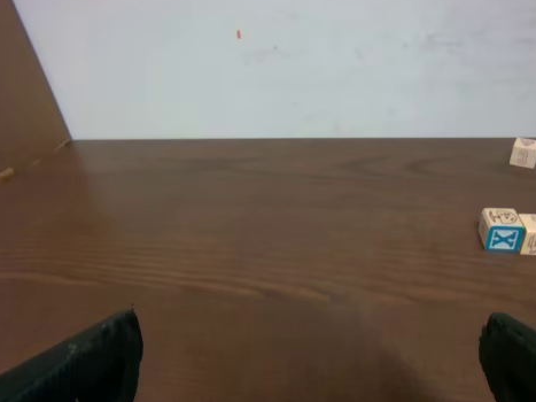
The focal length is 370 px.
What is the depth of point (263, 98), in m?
0.594
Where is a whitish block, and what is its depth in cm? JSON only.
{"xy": [527, 147], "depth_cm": 47.7}
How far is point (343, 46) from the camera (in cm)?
53.7
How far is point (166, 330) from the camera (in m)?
0.302
